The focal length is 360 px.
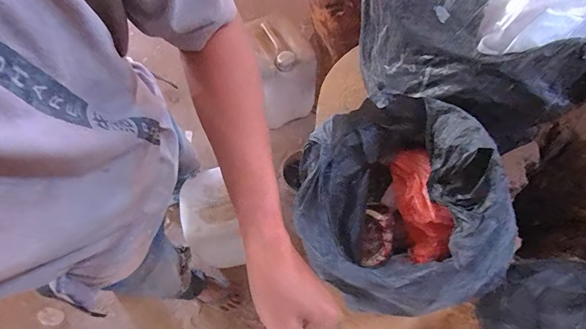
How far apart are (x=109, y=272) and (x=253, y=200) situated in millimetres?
328

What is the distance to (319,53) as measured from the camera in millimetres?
1412

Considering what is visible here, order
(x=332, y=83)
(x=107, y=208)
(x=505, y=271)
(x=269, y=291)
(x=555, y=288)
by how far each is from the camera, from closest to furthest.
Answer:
(x=269, y=291)
(x=107, y=208)
(x=555, y=288)
(x=505, y=271)
(x=332, y=83)

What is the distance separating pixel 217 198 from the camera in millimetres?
1074

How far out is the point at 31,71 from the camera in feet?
0.768

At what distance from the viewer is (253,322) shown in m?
1.222

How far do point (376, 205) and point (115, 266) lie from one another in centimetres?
43.7

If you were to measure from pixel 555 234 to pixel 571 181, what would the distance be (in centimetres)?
12.4

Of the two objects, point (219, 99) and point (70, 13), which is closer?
point (70, 13)

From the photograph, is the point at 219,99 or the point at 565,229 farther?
the point at 565,229

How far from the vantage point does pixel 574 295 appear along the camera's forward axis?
46.6 cm

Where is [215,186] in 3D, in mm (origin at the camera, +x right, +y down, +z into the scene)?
(-235, 66, 1085)

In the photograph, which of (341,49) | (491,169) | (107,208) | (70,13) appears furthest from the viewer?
(341,49)

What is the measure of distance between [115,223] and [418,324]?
1.606 feet

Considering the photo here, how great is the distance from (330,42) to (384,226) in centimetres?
86.0

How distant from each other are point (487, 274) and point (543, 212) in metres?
0.454

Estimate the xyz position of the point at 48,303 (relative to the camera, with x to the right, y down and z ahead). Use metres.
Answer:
(-0.804, 0.455, 1.160)

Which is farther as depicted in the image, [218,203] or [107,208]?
[218,203]

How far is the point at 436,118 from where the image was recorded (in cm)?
52.2

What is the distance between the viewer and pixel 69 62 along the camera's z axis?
0.259 metres

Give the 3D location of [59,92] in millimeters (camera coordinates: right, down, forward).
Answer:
(-175, -54, 266)

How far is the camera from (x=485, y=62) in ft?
1.590

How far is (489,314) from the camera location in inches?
22.37
